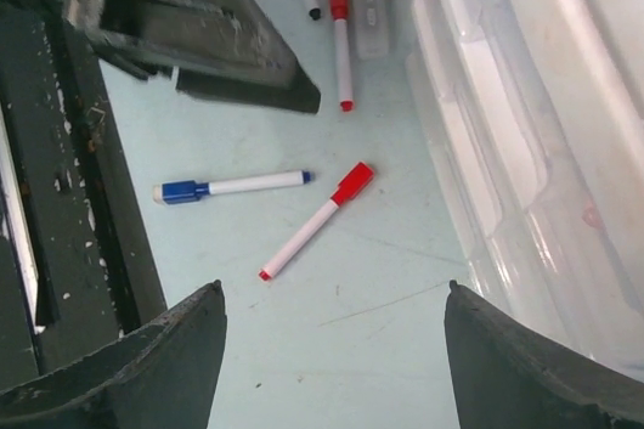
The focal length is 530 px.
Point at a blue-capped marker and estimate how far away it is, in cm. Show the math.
Pixel: (182, 192)
Edge pixels: (153, 195), (312, 177)
Apparent size = √((312 - 153)² + (195 - 177)²) = 160 px
Actual size ≈ 11.3 cm
Distance from the camera = focal length · actual size / apparent size = 530 · 11.3 / 160 = 37.4 cm
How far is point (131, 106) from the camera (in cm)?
39.6
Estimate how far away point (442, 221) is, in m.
0.362
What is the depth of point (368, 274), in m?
0.357
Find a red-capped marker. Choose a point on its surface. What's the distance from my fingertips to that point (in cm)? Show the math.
Where the fingertips would meet: pixel (334, 295), depth ≈ 14.9 cm
Red-capped marker: pixel (355, 181), depth ≈ 36.0 cm
Ahead = object depth - fingertip depth = 36.0 - 14.9 = 21.1 cm
Right of the fingertips ≈ 1.2 cm
Down from the fingertips ≈ -5.4 cm
Distance = √(ahead² + right² + down²) = √(21.1² + 1.2² + (-5.4)²) = 21.8 cm
